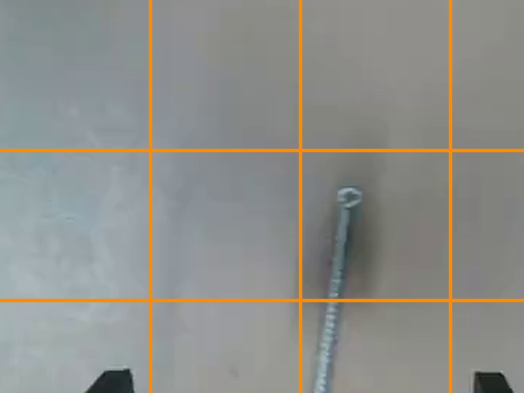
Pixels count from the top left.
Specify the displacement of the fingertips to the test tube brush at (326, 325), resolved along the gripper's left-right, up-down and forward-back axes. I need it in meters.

0.004 meters to the right, 0.000 meters up and 0.038 meters forward

